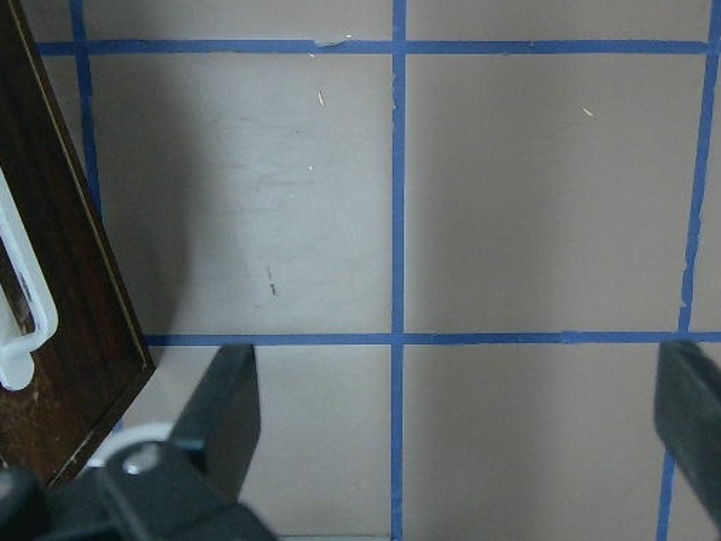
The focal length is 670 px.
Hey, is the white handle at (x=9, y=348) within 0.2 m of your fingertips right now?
no

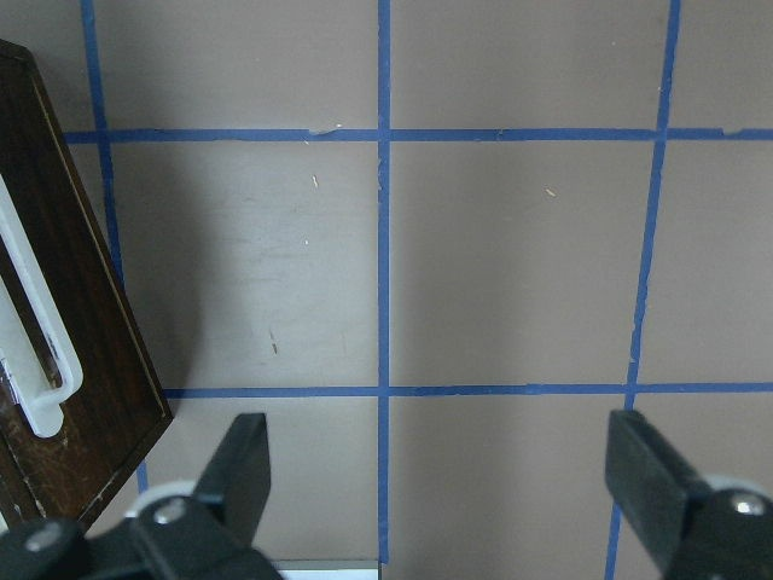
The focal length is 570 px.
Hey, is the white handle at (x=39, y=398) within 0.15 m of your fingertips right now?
no

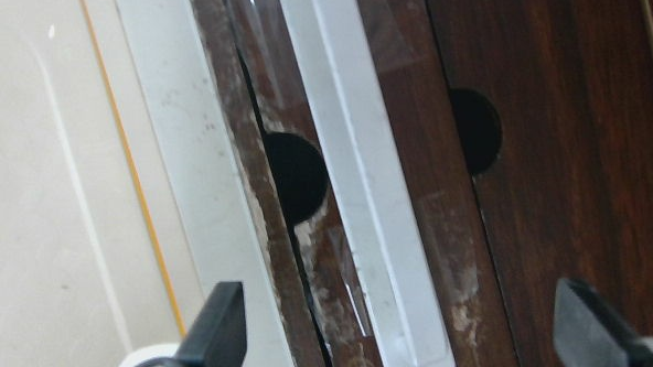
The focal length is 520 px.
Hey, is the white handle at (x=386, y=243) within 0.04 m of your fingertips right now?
yes

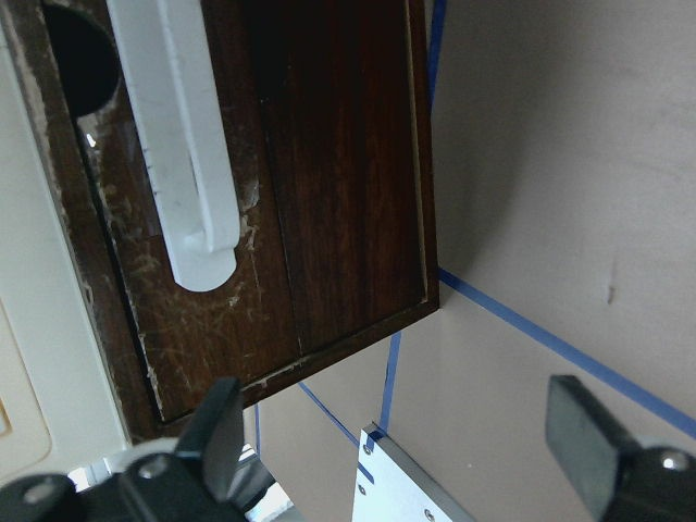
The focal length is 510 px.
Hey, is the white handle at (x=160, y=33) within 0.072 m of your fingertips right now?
no

